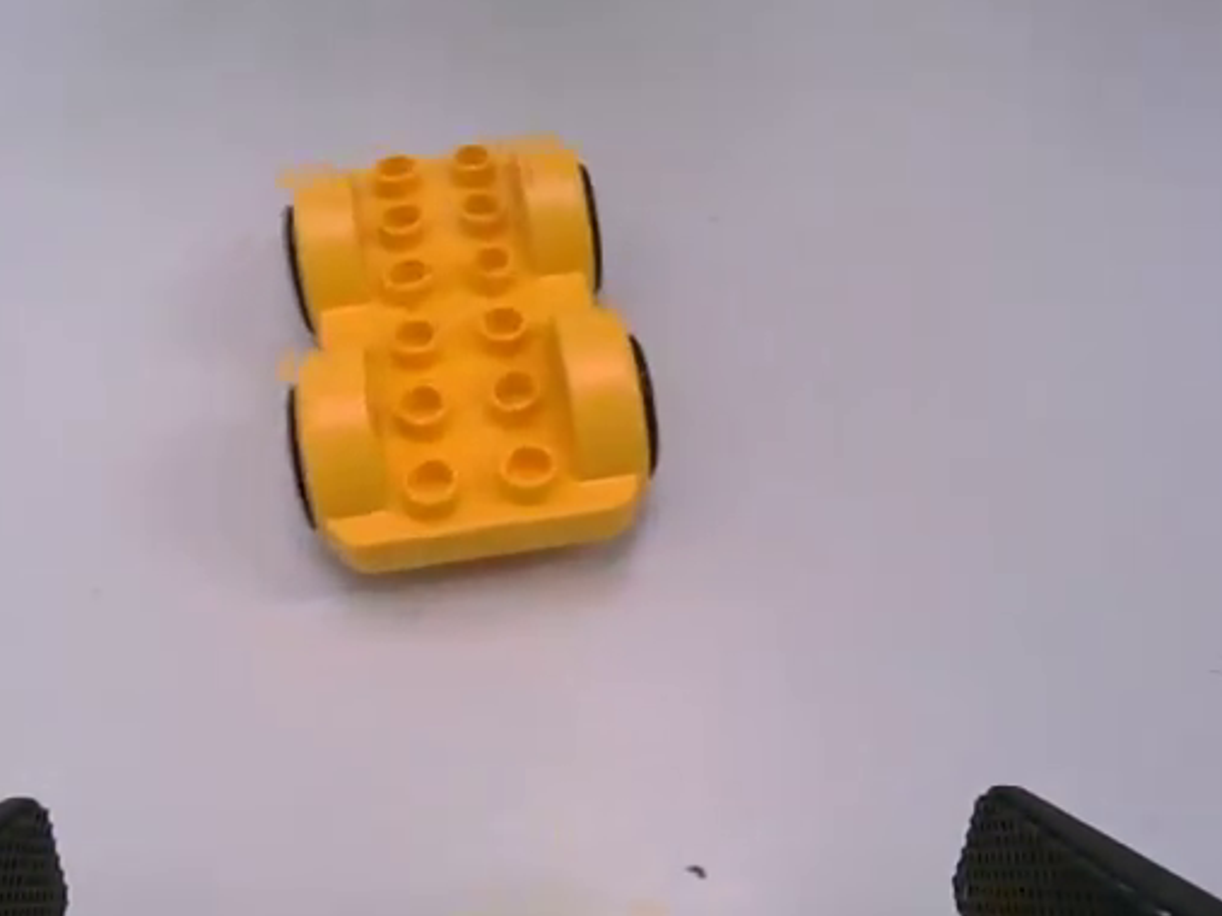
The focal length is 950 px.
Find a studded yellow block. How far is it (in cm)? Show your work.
Location: (473, 401)
Endpoints: (297, 377), (626, 329)
Apparent size = √((626 − 297)² + (377 − 329)²) = 332 px
Physical size ≈ 5.5 cm
Distance = focal length × physical size ÷ apparent size = 950 × 5.5 ÷ 332 = 15.7 cm
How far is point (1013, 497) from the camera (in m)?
0.172
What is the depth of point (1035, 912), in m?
0.082
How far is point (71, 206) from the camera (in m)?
0.232
